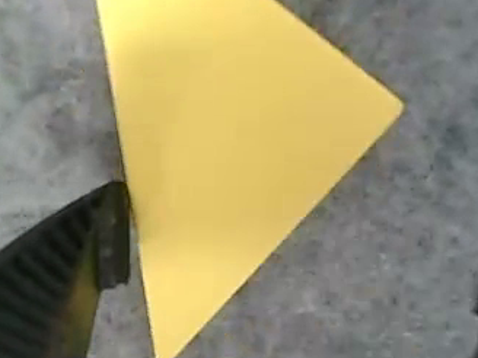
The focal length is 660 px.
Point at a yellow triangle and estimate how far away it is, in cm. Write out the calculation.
Pixel: (232, 74)
Opposite edges: (116, 108), (357, 67)
Size in the image = sqrt((357 - 116)^2 + (108 - 67)^2) = 244 px
Actual size: about 4.2 cm
Distance = focal length * actual size / size in the image = 660 * 4.2 / 244 = 11.4 cm
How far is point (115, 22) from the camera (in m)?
0.107
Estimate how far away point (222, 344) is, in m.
0.138
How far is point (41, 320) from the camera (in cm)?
9.1
